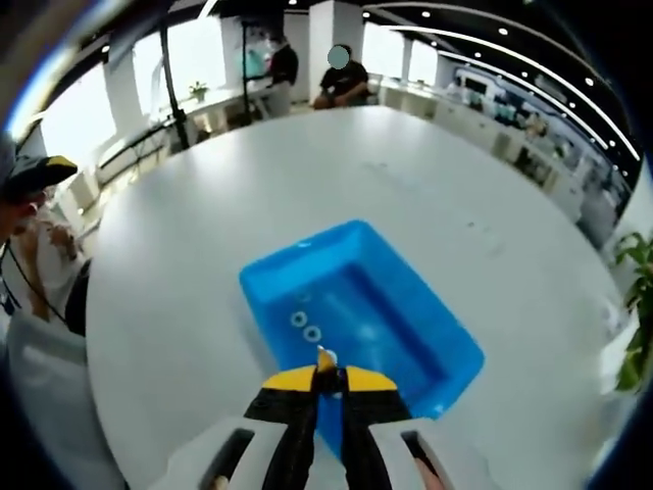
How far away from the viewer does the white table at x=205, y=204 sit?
312 millimetres.
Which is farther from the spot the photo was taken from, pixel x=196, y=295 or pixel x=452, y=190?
Pixel x=452, y=190.
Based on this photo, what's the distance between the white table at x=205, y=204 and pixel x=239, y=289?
192 millimetres.
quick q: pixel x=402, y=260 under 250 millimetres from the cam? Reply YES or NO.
YES.
